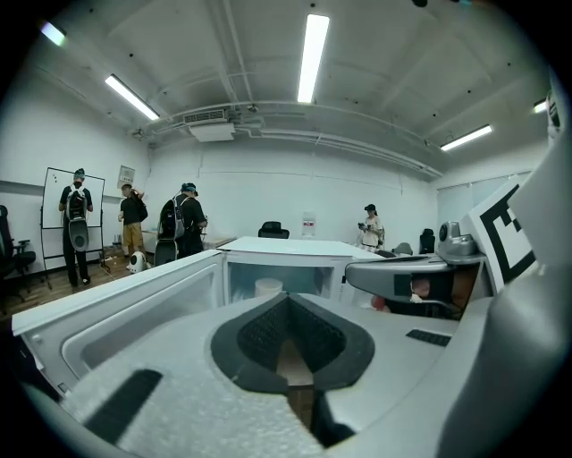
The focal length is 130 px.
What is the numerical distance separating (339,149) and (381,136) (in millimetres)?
1201

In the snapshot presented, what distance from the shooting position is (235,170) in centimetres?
269.9

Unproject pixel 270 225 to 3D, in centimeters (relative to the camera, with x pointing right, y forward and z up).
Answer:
(-24.1, 203.3, 2.6)

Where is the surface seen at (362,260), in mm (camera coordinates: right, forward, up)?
(189, 305, -83)

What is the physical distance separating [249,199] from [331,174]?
1.84 meters

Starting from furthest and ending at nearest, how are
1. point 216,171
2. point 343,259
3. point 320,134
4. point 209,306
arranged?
point 216,171 → point 320,134 → point 343,259 → point 209,306

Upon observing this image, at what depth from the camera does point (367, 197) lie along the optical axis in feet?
9.28

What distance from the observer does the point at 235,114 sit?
82.04 inches

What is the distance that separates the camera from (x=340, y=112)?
2.14 m

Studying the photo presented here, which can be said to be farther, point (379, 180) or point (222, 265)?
point (379, 180)

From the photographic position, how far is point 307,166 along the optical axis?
275.4 cm

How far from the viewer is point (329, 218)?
9.208 feet

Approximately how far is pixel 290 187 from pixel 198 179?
209.8 cm

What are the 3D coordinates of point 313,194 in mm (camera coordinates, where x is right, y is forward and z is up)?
(571, 2778, 700)

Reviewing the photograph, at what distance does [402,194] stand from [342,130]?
2.28 metres

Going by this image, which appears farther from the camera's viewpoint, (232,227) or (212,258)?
(232,227)

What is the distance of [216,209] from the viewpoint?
2.71 metres

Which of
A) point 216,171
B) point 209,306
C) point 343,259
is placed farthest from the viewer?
point 216,171

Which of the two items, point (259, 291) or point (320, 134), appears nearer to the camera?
point (259, 291)

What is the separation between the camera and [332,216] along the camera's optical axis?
2807mm

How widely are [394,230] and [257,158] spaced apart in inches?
146.17

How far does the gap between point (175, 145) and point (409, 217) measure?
649.2 centimetres

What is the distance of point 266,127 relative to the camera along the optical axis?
7.573ft
